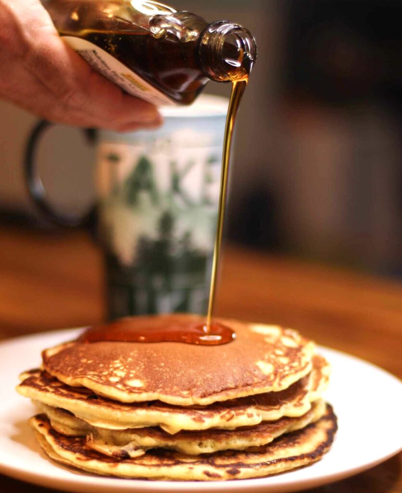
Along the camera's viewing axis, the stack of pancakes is 44.5cm out.
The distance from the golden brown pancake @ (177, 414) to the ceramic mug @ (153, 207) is 21.2cm.
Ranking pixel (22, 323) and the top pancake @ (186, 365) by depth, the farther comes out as pixel (22, 323).
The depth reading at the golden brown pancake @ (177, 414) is 43.6cm.
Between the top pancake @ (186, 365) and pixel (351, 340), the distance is 23.5cm.
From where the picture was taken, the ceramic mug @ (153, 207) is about 62.8cm away.
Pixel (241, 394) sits 45.0cm from the camera.
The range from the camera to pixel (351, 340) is 67.2cm.
